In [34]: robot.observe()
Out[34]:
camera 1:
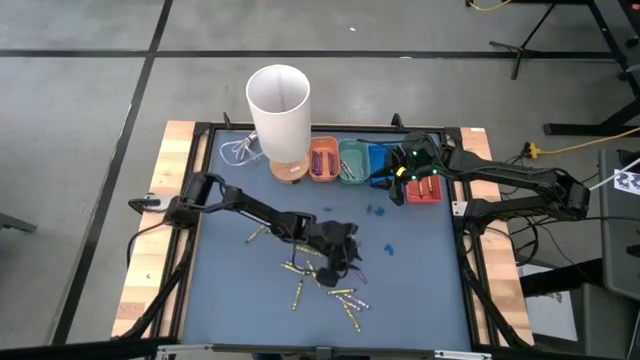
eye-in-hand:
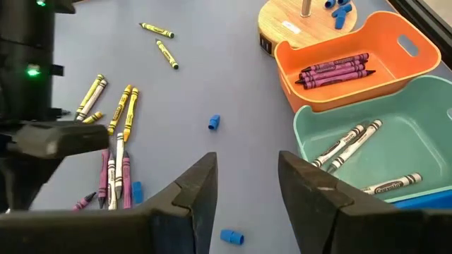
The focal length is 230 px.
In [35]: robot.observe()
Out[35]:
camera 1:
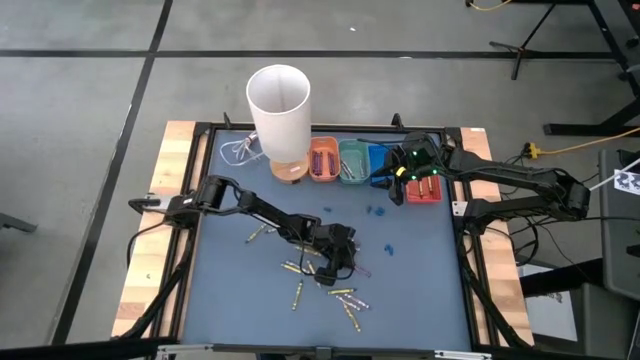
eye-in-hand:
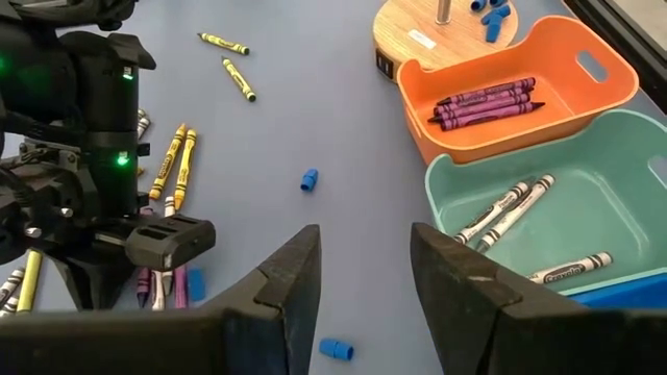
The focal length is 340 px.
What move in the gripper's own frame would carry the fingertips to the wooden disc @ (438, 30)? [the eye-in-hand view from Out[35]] Move the gripper 93 mm to the right, 82 mm up and 269 mm forward.
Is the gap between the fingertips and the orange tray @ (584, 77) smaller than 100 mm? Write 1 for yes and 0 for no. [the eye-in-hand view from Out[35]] 0
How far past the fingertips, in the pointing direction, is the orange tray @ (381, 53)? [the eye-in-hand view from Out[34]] Approx. 217 mm.
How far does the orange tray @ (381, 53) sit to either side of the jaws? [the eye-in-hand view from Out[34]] Roughly 194 mm to the right for the orange tray @ (381, 53).
